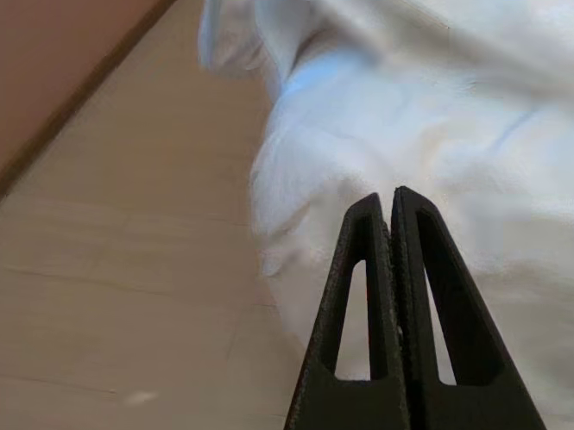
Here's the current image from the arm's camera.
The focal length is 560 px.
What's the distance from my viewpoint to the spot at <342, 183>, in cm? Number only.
36.3
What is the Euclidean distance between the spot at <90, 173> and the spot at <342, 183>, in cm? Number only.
96.8
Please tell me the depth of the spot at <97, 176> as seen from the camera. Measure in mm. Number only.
1210
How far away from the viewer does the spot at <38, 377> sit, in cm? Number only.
87.8
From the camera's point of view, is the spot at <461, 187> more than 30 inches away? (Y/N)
N
